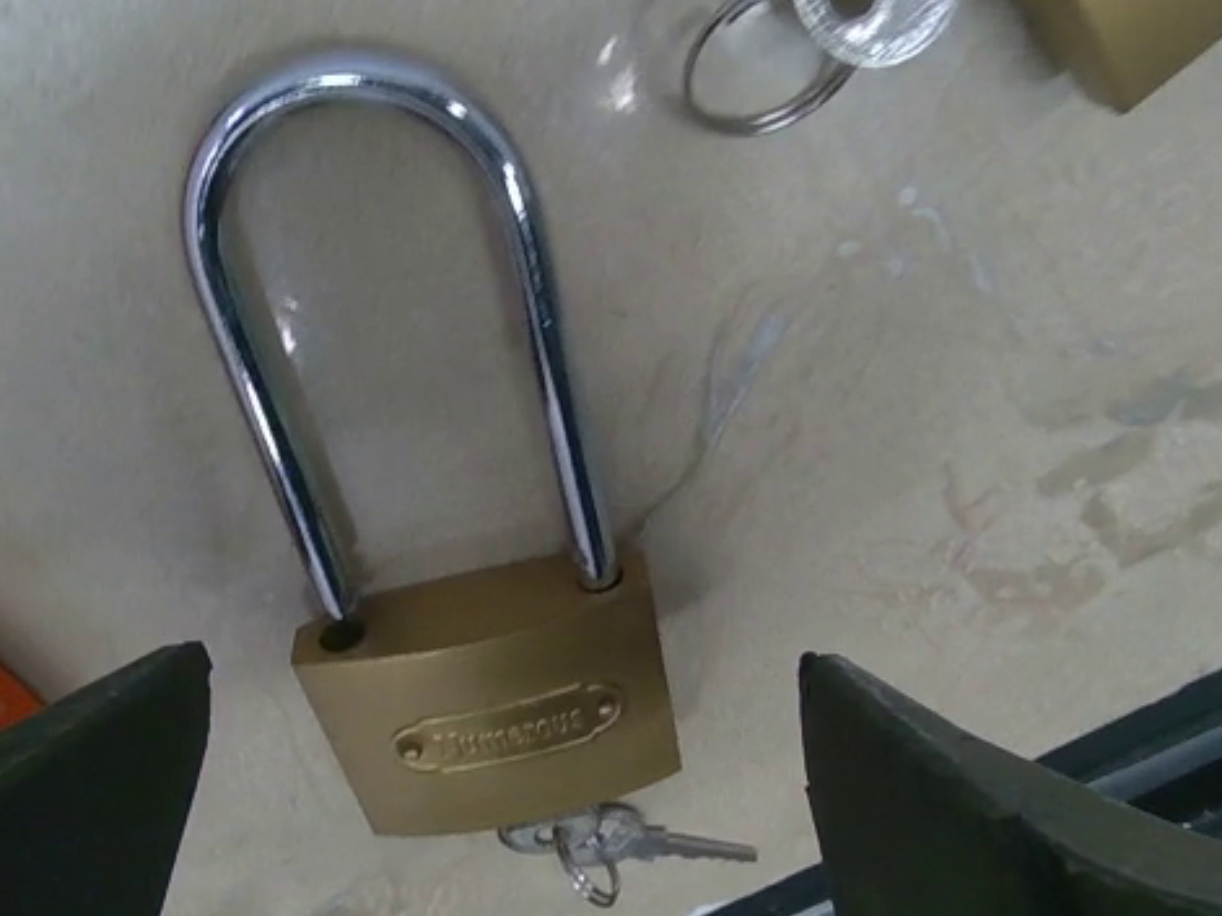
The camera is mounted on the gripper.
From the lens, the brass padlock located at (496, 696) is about 15.8 centimetres away.
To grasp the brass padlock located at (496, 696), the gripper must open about 4.5 centimetres.
